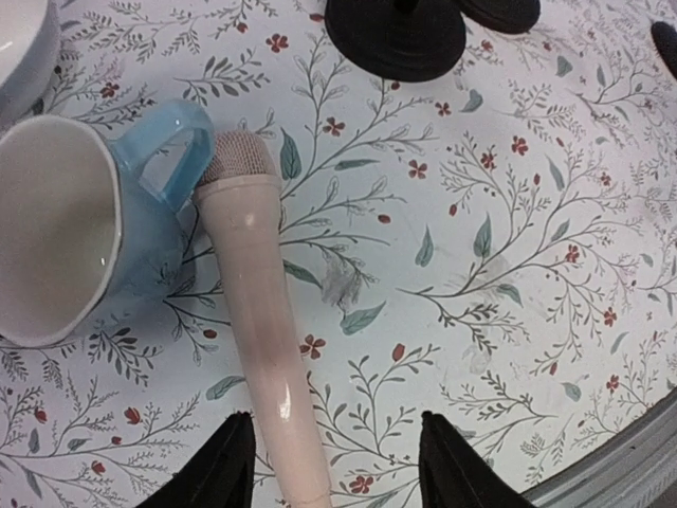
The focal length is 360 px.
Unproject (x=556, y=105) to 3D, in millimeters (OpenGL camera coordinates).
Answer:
(195, 126, -259)

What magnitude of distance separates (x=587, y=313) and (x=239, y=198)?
27.4cm

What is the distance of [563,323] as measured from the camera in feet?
0.782

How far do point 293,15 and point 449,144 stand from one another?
152 mm

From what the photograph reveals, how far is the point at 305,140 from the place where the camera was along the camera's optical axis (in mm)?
224

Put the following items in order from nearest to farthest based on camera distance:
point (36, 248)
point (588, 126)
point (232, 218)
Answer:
1. point (36, 248)
2. point (232, 218)
3. point (588, 126)

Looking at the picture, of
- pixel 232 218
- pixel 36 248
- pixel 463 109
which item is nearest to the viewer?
pixel 36 248

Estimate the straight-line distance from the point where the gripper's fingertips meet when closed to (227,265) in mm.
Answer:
108

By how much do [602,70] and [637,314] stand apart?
0.252m

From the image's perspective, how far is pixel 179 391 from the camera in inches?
7.78

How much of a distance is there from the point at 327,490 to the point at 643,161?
0.413 metres

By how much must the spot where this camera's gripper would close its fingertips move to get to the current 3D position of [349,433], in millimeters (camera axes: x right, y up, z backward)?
(9, -65, -115)

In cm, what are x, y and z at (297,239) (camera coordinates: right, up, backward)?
(-2.3, 0.6, -21.7)

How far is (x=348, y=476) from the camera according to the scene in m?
0.206

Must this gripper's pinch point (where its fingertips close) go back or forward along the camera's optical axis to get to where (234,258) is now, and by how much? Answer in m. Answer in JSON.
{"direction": "forward", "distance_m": 0.081}

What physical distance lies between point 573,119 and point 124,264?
0.345m

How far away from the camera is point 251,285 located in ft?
0.582

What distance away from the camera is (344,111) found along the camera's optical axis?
23.0 centimetres

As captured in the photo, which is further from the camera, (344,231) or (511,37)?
(511,37)

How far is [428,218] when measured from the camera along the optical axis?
230 mm

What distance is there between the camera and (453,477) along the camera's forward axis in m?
0.064

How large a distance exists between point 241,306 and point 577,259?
0.252 m

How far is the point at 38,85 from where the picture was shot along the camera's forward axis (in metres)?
0.179

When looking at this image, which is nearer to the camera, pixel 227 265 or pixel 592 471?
pixel 227 265

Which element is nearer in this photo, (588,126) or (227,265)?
(227,265)

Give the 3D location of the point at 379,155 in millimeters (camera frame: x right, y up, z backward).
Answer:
(29, 61, -230)

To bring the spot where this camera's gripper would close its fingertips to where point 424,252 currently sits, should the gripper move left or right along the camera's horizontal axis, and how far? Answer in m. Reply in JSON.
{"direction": "right", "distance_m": 0.057}
